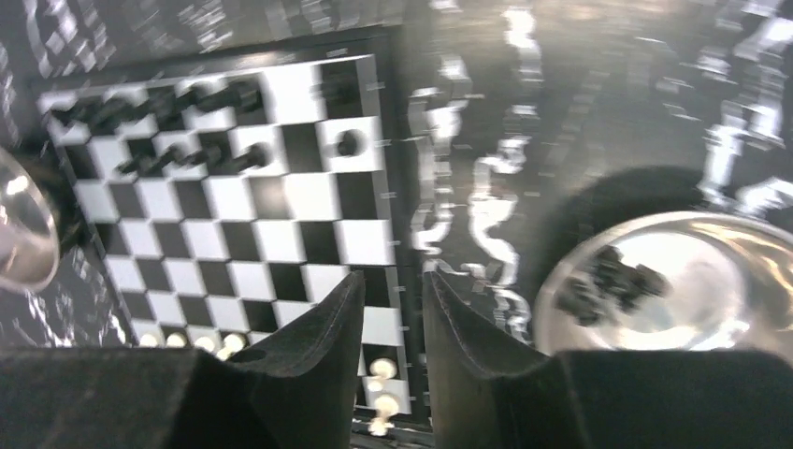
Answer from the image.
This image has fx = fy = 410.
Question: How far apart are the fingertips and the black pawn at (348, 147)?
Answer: About 4.7 in.

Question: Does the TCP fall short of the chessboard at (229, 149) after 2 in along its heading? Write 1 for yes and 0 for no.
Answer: 1

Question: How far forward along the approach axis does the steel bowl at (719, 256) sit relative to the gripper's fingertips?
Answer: Estimated 2.1 in.

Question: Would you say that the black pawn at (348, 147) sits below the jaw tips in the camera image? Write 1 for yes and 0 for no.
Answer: 0.

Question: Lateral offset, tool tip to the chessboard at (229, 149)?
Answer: 4.3 in left.

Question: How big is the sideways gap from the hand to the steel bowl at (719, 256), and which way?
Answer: Best guess: 7.2 in right.

